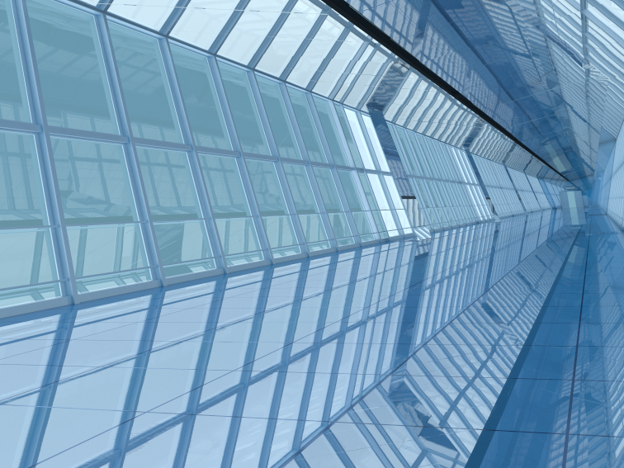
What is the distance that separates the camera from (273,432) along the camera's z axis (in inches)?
140

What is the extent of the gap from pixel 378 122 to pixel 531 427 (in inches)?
817

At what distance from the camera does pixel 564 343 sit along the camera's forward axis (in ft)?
17.0

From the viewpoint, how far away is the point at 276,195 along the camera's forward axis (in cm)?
3672

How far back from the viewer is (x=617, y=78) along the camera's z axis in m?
20.2

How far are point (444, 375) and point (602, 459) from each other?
4.93 ft

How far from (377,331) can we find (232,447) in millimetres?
2878

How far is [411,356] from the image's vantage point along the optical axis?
16.5 ft

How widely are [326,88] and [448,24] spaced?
29.0ft

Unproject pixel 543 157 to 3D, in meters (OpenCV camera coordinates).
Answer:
(14.45, -4.62, 44.55)

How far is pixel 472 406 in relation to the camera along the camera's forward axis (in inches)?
149

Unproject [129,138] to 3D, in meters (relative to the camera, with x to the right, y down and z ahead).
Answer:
(-2.97, -1.50, 11.51)

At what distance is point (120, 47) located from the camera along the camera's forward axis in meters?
43.6

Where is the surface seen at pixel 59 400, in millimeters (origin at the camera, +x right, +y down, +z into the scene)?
(-1396, 862, 4374)

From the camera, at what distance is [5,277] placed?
46104 mm

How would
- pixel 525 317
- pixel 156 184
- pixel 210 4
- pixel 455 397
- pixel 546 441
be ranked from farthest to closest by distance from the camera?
pixel 156 184 > pixel 210 4 > pixel 525 317 > pixel 455 397 > pixel 546 441

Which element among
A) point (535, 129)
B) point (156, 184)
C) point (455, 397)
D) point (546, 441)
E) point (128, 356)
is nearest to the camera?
point (546, 441)

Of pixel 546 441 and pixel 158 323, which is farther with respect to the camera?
pixel 158 323

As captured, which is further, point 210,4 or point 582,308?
point 210,4

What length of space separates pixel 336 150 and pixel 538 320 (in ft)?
113

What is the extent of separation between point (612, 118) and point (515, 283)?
13.4m

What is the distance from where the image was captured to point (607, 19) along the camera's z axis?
13.0 m

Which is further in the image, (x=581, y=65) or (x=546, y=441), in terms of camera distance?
(x=581, y=65)
